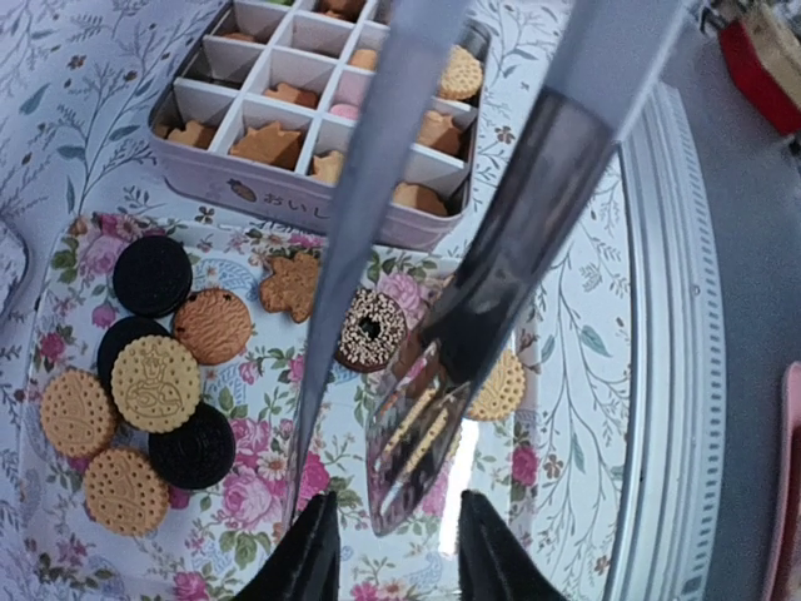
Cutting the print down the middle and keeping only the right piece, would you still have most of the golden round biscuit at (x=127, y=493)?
no
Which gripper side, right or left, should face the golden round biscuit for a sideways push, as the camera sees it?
left
